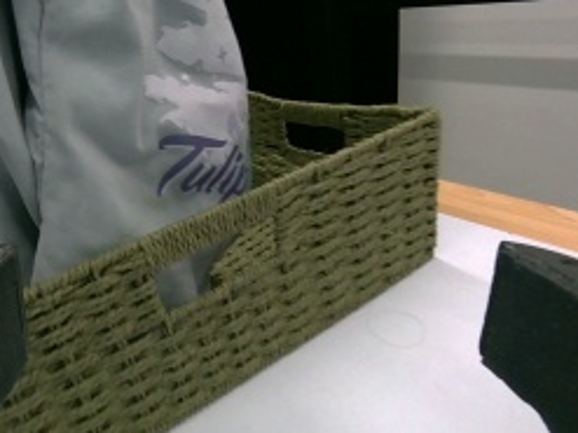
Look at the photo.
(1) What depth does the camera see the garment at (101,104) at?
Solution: 9.0 in
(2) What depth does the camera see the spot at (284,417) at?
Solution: 11.3 in
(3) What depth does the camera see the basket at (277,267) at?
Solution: 11.9 in
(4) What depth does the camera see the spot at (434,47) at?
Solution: 62.3 in
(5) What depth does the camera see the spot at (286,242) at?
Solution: 11.9 in
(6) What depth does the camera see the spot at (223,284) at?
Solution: 11.0 in
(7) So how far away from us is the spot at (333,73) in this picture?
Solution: 58.3 in
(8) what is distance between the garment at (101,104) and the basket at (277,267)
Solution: 5.4 in
